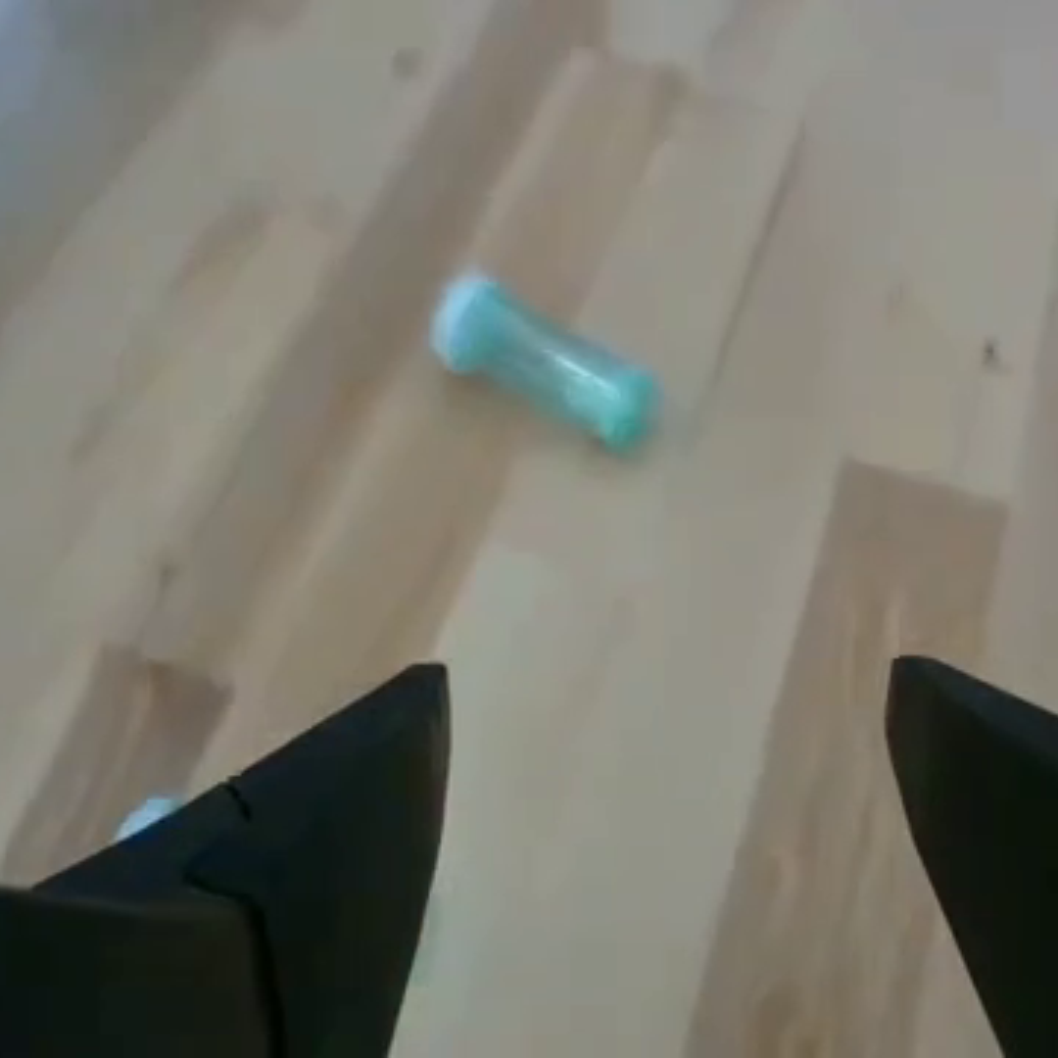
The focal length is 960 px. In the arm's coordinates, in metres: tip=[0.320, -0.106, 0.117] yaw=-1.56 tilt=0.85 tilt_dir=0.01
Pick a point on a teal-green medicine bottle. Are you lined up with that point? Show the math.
Teal-green medicine bottle: pixel (501, 342)
Going straight down, the gripper lands at: (623, 883)
Error right in the image ≈ -0.032 m
Error up in the image ≈ 0.141 m
Image right, in the arm's axes = (cos(yaw), sin(yaw)) = (cos(-1.56), sin(-1.56)) = (0.011, -1.000)
Image up, in the arm's axes = (-sin(yaw), cos(yaw)) = (1.000, 0.011)
Move = error right × image right + error up × image up = -0.032 × (0.011, -1.000) + 0.141 × (1.000, 0.011) = (0.141, 0.034) m
New position = tip + move = (0.320, -0.106) + (0.141, 0.034) = (0.461, -0.072) m
Distance to move = √(0.141² + 0.034²) = 0.145 m
Lined up (within 0.02 m)? 0.145 ≥ 0.02, so no
